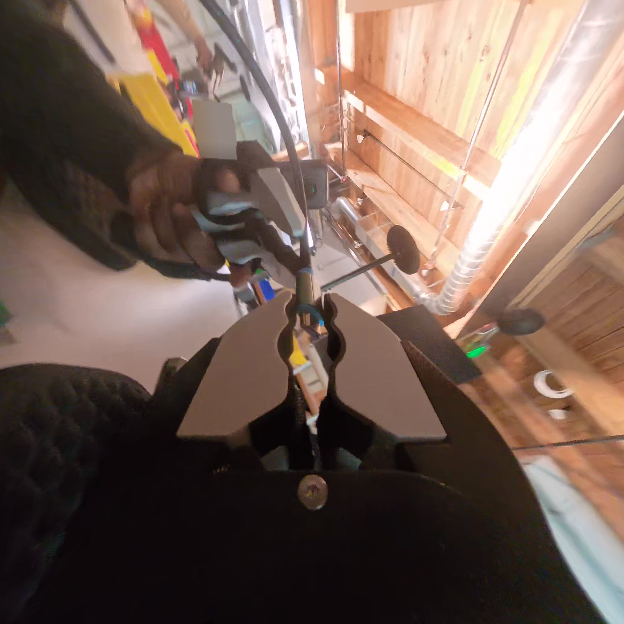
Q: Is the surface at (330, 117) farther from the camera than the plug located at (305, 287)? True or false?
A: true
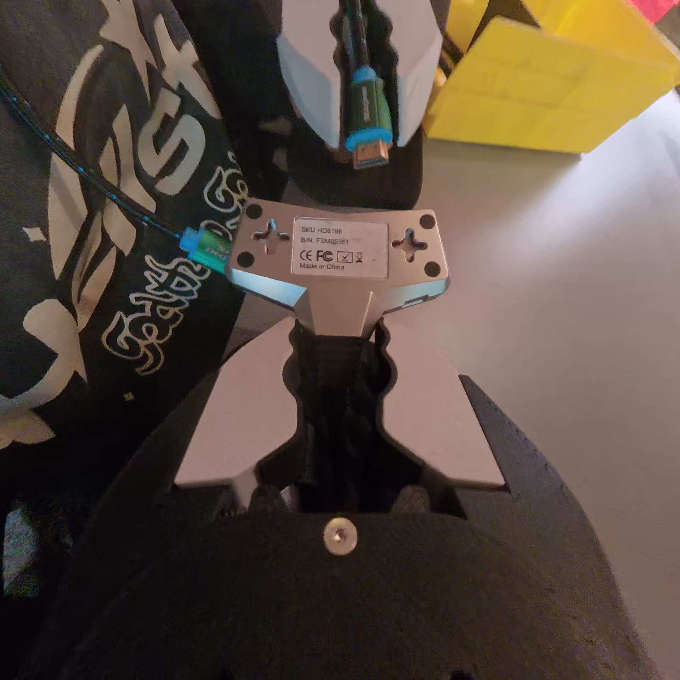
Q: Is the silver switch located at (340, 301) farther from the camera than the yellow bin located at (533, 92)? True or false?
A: false
